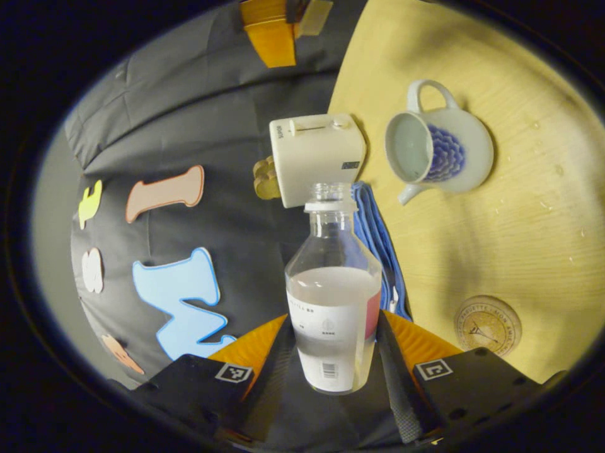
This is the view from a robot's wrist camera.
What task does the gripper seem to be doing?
Grasping a clear bottle
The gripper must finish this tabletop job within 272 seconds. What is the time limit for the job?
272 seconds
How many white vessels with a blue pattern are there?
Just one
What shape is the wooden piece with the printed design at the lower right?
It is a flat, round disc.
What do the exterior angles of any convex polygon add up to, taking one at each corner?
They add up to 360 degrees.
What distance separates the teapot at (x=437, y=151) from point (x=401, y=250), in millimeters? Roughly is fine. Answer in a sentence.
The real-world distance between the teapot at (x=437, y=151) and point (x=401, y=250) is approximately 224 millimetres.
